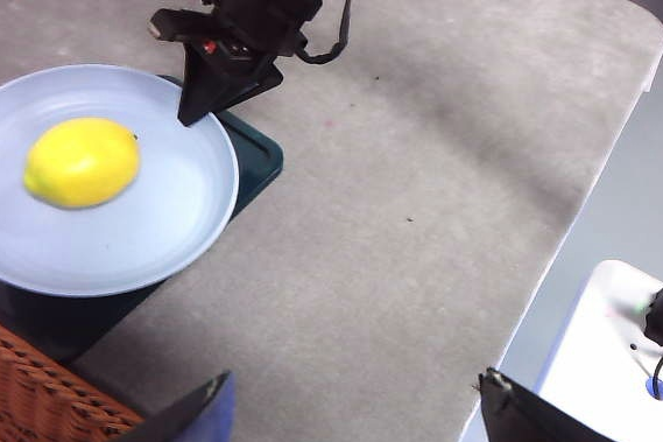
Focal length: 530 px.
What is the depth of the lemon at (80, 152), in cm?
40.5
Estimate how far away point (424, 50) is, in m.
0.612
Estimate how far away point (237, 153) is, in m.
0.486
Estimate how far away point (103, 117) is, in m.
0.467
